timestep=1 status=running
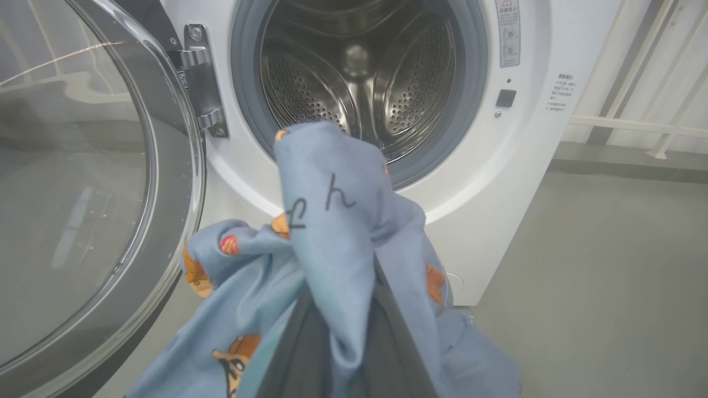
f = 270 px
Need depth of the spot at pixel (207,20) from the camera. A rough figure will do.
12 in
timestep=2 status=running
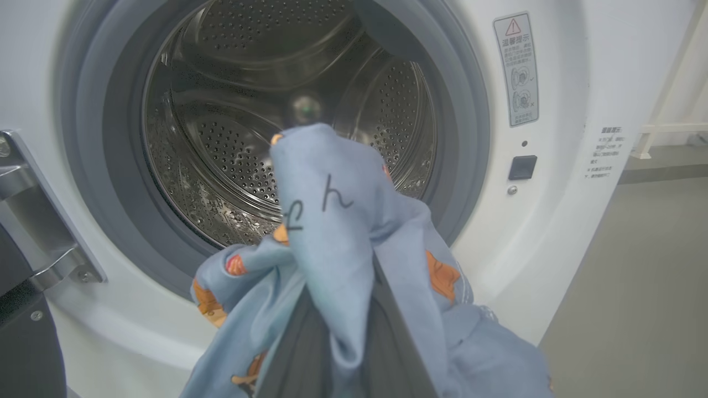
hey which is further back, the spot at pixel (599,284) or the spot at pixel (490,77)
the spot at pixel (599,284)
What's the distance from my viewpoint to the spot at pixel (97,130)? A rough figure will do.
7 in
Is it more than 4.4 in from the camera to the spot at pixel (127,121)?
yes
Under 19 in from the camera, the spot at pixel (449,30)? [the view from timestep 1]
yes
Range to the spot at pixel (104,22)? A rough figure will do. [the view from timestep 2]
6 in
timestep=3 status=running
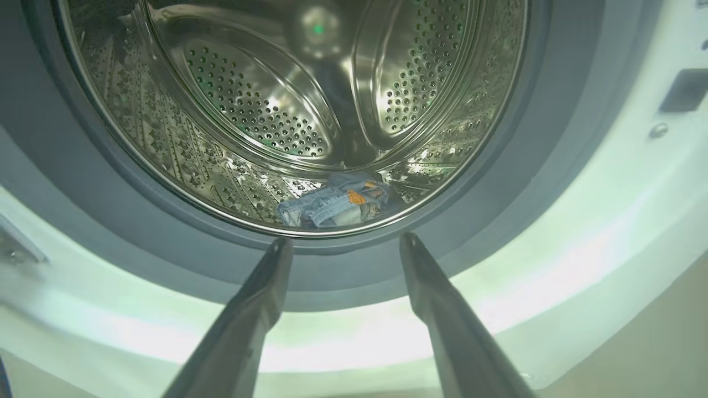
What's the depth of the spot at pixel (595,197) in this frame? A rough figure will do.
6 in
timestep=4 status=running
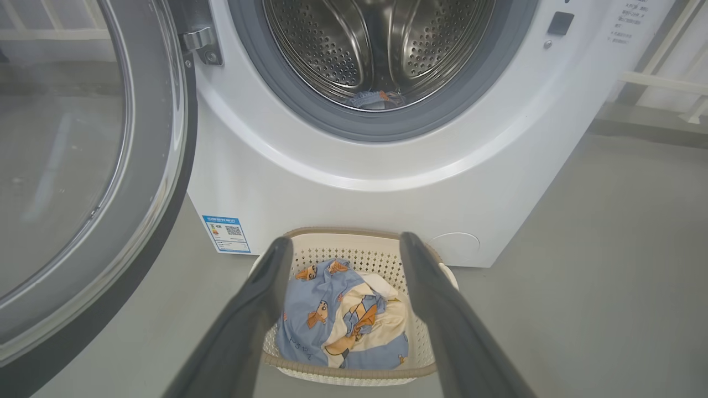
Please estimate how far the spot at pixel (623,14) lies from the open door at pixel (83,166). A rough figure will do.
20 in
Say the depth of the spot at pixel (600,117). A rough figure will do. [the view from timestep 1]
48 in
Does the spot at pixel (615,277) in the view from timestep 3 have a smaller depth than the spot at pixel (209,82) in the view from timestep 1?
yes
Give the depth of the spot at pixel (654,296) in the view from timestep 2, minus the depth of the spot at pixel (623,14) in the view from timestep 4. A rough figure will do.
15 in
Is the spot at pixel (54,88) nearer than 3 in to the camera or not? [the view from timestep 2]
no
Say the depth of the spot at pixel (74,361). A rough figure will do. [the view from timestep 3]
7 in
